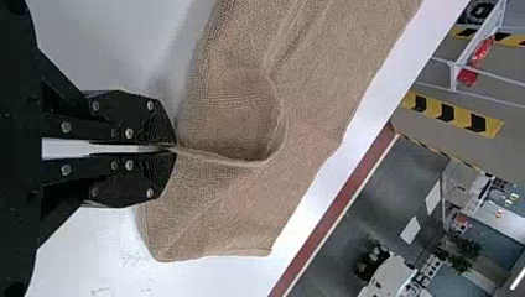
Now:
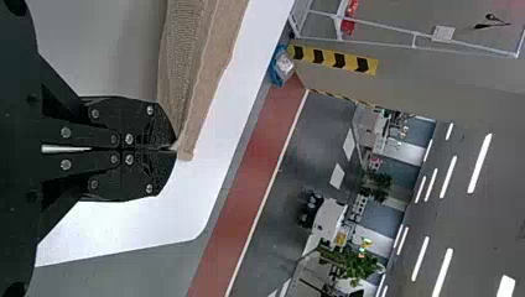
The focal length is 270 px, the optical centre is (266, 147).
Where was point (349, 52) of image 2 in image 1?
[463, 106]
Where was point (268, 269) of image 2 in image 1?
out of view
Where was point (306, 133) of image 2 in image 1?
[386, 179]
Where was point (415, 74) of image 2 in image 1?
out of view
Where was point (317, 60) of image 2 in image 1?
[418, 107]
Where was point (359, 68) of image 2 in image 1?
[472, 127]
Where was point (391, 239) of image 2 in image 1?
out of view
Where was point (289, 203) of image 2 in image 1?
[348, 249]
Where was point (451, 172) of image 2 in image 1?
out of view
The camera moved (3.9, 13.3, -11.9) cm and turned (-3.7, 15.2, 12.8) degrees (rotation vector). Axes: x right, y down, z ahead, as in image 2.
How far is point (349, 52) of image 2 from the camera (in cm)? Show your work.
Match in image 1: (463, 106)
Lens distortion: small
Corrected for the turn = (463, 106) rotated by (3.7, -15.2, -12.8) degrees = (358, 64)
Shift in y = 64 - 52 = 12 px
Pixels from centre = 64 - 147 = -83 px
Depth = (focal length · move down - pixels from centre · move ahead) / shift = (270 · 13.3 - (-83) · (-11.9)) / 12 = (3591 - 987.7) / 12 = 2603.3 / 12 = 216.9 cm
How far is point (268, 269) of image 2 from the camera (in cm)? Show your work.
Match in image 1: out of view, so can't triangulate
Estimated depth ≈ 419.7 cm
